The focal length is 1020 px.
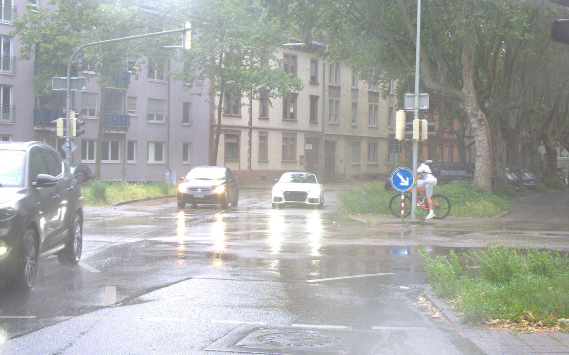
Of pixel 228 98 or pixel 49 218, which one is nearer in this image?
pixel 49 218

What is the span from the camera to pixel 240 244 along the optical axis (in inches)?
687

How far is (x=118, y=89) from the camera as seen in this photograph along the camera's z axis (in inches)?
2516

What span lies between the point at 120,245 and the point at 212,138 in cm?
5609

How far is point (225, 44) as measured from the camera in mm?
63350

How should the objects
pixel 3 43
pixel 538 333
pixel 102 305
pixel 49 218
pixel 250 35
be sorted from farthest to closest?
pixel 250 35 > pixel 3 43 > pixel 49 218 > pixel 102 305 > pixel 538 333

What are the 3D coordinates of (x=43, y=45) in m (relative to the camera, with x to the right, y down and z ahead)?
(-13.72, -7.36, 58.24)

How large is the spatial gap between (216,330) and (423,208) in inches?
843

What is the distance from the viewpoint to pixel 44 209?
37.6ft

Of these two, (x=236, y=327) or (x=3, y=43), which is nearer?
(x=236, y=327)

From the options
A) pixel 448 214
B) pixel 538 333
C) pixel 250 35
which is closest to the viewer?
pixel 538 333

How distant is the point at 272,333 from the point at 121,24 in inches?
1713

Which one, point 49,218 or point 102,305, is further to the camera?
point 49,218

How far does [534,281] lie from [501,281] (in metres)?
1.17

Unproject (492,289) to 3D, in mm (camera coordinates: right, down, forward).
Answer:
(2248, 1231, 10867)

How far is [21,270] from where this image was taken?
36.2ft

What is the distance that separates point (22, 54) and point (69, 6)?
645 centimetres

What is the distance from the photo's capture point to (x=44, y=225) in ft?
37.3

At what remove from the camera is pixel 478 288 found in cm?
1085

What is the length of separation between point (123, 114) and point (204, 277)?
2049 inches

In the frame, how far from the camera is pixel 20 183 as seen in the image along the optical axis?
10791mm

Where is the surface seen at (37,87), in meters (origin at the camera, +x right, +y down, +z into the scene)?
(-13.99, -4.90, 57.87)

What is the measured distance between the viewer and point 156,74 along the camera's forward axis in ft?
220
